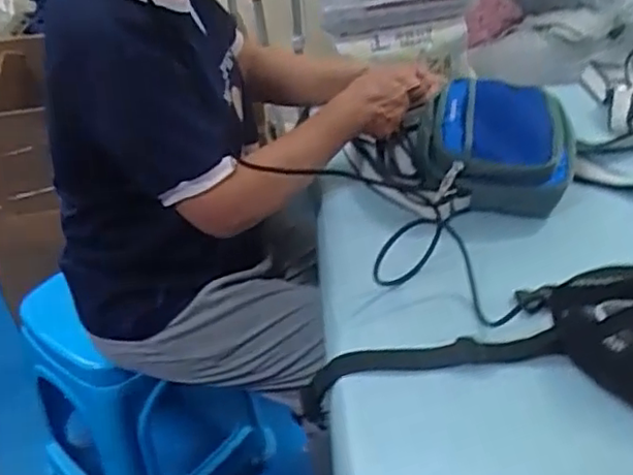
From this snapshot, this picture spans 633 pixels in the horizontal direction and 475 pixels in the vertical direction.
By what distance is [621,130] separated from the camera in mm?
899

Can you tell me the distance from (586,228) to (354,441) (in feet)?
1.26

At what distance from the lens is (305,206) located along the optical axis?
41.01 inches

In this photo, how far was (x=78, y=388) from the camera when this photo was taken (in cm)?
109.7

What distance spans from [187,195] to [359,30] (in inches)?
43.93

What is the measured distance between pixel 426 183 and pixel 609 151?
266 mm

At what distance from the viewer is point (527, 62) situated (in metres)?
1.94

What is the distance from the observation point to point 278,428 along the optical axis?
137.7 cm

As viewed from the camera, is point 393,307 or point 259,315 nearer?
point 393,307

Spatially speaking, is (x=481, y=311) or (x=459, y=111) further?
(x=459, y=111)

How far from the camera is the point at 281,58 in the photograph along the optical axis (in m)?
1.03

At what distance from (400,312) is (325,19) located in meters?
1.12

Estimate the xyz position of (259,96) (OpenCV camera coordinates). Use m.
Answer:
(-0.092, -0.229, 1.082)

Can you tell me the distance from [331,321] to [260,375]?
0.30m

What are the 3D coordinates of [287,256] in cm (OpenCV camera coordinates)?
(-4.4, 2.9, 101.7)

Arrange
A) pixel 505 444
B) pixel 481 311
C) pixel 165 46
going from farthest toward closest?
pixel 165 46
pixel 481 311
pixel 505 444

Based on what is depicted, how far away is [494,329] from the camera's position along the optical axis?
635mm

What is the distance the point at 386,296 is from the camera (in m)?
0.69

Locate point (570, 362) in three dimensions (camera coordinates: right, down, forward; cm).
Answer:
(22.5, 11.1, 60.5)

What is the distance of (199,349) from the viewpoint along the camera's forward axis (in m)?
0.90

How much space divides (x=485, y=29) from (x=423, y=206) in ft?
4.58

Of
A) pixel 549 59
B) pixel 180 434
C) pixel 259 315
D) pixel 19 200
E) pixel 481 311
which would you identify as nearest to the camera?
pixel 481 311

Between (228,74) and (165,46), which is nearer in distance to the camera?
(165,46)
